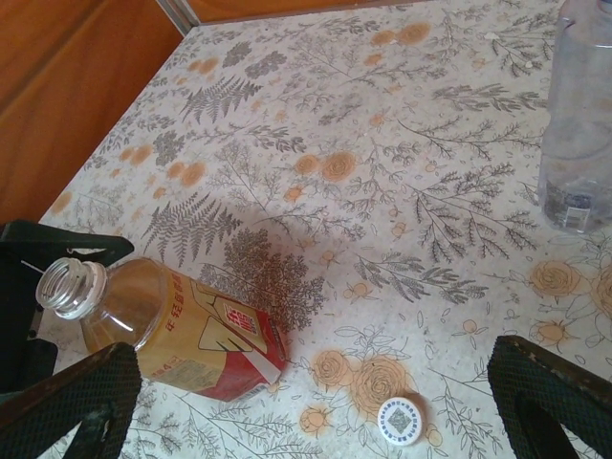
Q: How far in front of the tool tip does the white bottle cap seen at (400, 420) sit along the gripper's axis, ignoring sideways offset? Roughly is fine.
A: 9 cm more.
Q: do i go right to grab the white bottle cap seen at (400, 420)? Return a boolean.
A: True
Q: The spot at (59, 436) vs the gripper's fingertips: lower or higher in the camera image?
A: In the camera image, the spot at (59, 436) appears lower than the gripper's fingertips.
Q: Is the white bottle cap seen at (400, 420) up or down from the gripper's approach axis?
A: You'd move down.
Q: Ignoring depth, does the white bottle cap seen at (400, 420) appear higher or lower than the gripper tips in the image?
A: The white bottle cap seen at (400, 420) is lower in the image.
